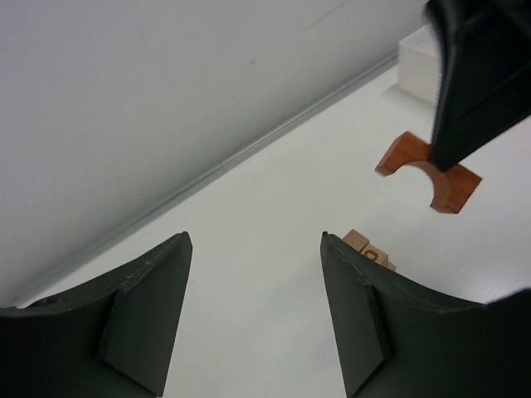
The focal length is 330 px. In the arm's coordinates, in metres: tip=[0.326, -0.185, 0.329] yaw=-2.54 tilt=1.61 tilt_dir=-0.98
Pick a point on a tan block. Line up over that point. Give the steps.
Tan block: pixel (358, 240)
Going straight down, the gripper lands at: (341, 393)
Gap right in the picture ≈ 0.056 m
Gap up in the picture ≈ 0.170 m
Picture right, in the arm's axes = (cos(yaw), sin(yaw)) = (cos(-2.54), sin(-2.54)) = (-0.824, -0.566)
Picture up, in the arm's axes = (-sin(yaw), cos(yaw)) = (0.566, -0.824)
Move = gap right × picture right + gap up × picture up = 0.056 × (-0.824, -0.566) + 0.170 × (0.566, -0.824) = (0.050, -0.172) m
Target = tip + move = (0.326, -0.185) + (0.050, -0.172) = (0.376, -0.357) m
Length of the move = √(0.050² + (-0.172)²) = 0.179 m
Lined up before the move (within 0.02 m)? 0.179 ≥ 0.02, so no
